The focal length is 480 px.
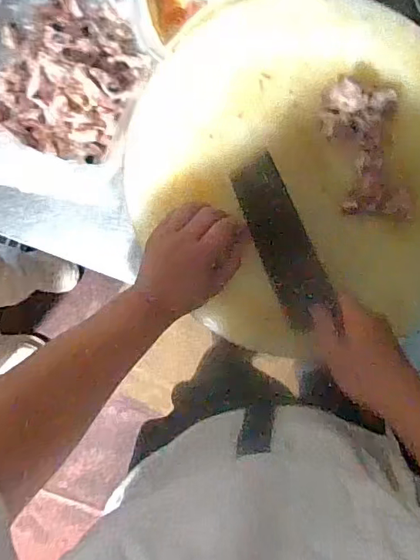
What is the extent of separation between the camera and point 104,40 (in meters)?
0.607

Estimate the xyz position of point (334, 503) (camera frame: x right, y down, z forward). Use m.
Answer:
(0.100, 0.165, 0.399)

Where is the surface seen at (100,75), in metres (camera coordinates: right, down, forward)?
(-0.136, -0.265, 0.594)

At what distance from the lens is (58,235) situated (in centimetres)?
68.7

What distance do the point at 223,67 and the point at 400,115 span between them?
9.19 inches

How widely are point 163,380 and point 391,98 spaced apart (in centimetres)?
42.8

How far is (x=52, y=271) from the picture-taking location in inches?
54.76

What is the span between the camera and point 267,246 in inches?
23.60

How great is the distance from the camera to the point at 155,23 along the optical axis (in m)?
0.578

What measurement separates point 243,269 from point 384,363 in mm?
197

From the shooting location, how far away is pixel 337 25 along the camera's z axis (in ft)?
1.805

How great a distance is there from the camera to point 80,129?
621 millimetres

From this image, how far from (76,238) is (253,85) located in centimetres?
32.0

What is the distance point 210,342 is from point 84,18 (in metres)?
0.453

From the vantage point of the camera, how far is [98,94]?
1.977ft

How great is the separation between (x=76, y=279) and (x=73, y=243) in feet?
2.535

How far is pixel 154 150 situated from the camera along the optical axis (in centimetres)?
59.1

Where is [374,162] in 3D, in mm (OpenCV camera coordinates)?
(205, -151, 558)
